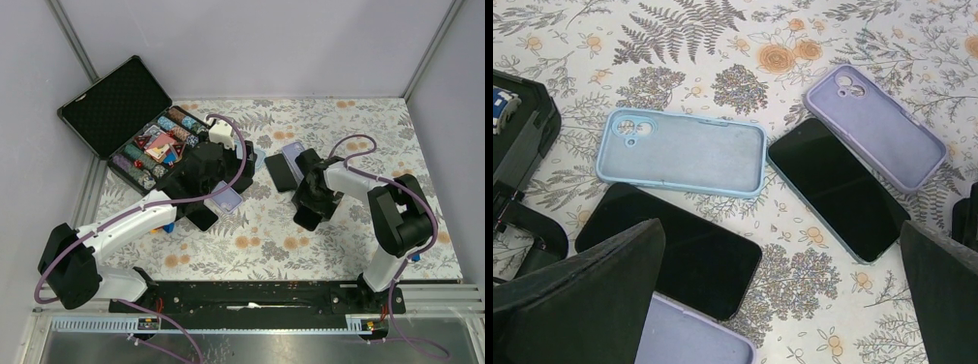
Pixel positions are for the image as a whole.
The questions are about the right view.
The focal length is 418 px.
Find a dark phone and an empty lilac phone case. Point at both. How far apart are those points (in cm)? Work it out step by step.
Dark phone: at (838, 191), depth ≈ 39.8 cm
Empty lilac phone case: at (875, 126), depth ≈ 44.0 cm
Offset in the image plane ≈ 8.1 cm
Depth offset = 44.0 - 39.8 = 4.2 cm
Straight-line distance = √(offset in the image plane² + depth offset²) = √(8.1² + 4.2²) = 9.1 cm
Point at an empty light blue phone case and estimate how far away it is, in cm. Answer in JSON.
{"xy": [682, 152], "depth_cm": 39.4}
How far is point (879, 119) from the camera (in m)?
0.446
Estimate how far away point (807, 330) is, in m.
0.350
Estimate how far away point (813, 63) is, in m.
0.467
